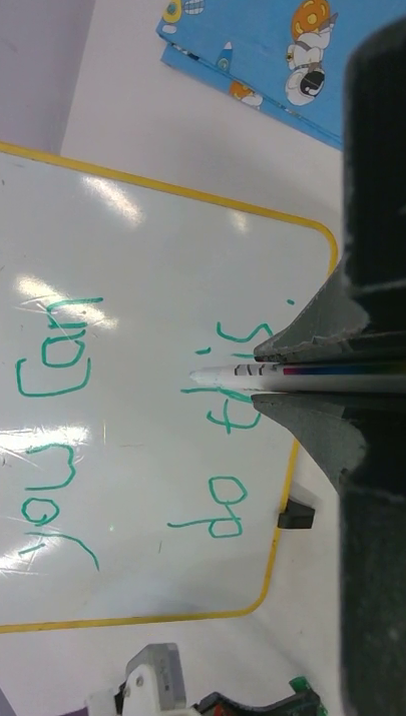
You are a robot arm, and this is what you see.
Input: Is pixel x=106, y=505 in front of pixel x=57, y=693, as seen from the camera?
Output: Yep
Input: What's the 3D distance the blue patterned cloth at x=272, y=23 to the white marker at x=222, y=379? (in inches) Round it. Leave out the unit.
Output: 16
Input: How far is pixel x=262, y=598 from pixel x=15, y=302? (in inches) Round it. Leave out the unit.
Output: 13
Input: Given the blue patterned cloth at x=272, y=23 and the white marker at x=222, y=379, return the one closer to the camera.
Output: white marker
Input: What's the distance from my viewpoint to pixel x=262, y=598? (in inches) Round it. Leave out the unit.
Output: 15
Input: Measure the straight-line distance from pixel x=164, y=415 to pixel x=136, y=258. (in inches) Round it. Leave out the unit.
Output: 5
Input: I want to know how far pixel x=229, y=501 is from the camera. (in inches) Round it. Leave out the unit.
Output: 14
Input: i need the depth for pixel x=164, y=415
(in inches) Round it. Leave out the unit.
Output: 13
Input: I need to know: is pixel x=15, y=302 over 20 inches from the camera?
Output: Nope
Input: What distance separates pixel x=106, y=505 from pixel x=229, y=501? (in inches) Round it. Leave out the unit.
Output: 4
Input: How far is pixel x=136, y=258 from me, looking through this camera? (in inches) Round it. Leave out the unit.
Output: 12
